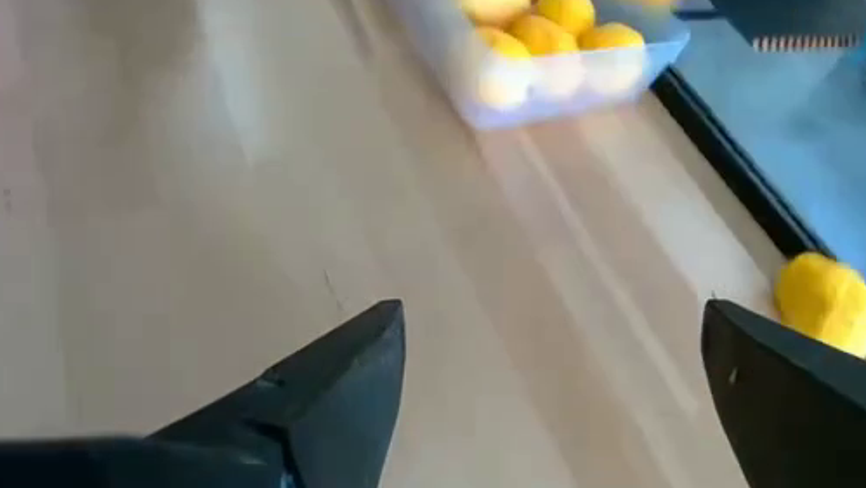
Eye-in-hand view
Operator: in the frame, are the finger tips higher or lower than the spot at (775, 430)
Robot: The finger tips are higher in the frame.
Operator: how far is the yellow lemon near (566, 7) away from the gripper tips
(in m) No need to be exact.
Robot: 0.39 meters away.
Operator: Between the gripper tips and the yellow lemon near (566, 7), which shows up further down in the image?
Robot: In the image, the gripper tips appear further down.
